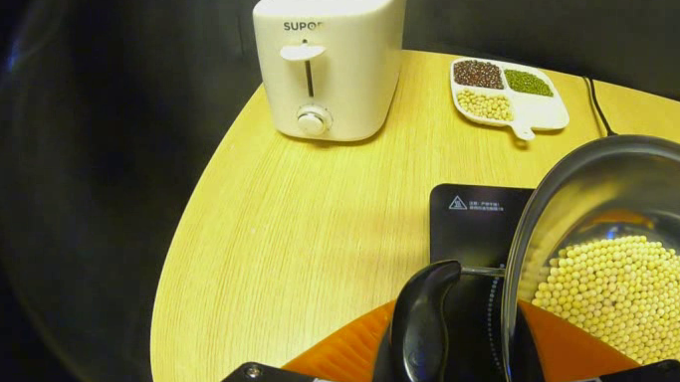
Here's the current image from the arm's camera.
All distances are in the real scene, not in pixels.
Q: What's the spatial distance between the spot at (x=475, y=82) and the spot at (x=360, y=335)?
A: 370 mm
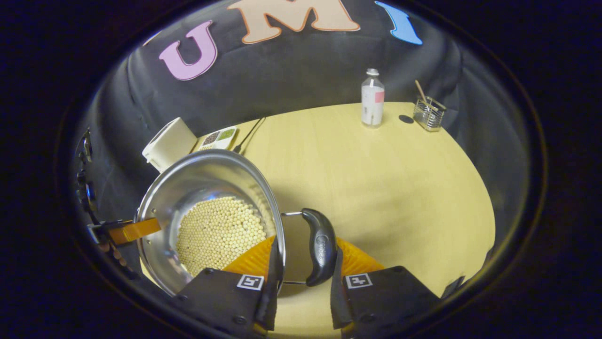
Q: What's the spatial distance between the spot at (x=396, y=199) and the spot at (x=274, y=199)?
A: 237 mm
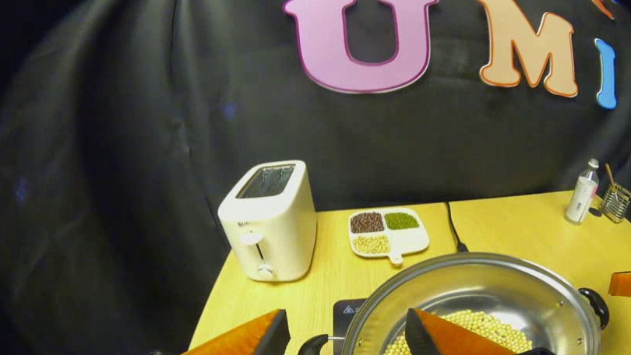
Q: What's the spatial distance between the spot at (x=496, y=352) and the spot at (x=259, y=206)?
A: 343 mm
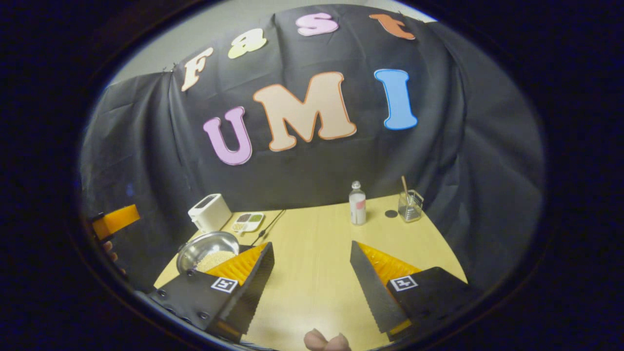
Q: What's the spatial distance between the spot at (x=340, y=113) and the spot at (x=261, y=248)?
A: 579 mm
